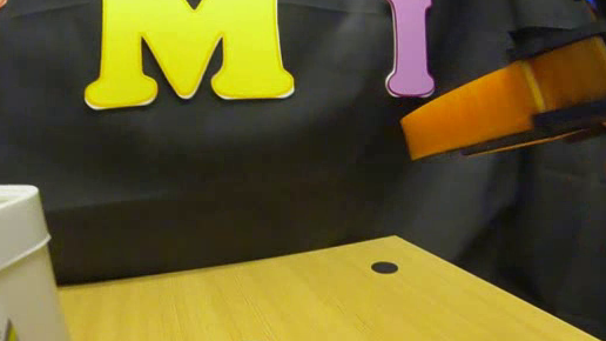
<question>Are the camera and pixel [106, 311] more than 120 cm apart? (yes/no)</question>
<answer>no</answer>
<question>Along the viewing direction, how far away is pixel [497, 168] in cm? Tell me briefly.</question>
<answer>Depth: 88.4 cm.</answer>
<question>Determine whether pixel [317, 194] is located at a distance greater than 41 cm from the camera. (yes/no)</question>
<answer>yes</answer>
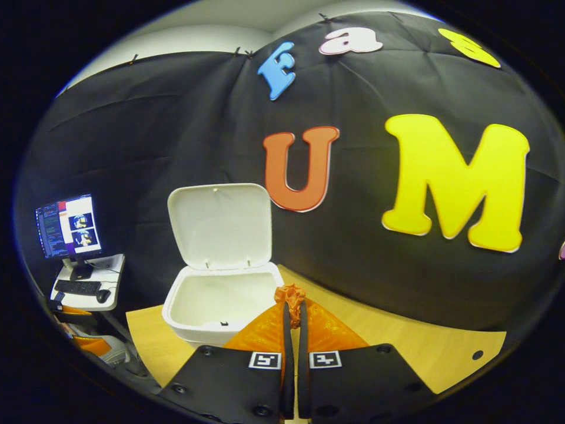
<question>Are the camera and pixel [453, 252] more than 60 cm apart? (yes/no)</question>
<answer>no</answer>
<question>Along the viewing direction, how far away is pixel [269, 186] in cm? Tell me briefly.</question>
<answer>Depth: 67.7 cm.</answer>
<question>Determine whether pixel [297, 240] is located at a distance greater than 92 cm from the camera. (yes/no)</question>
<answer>no</answer>
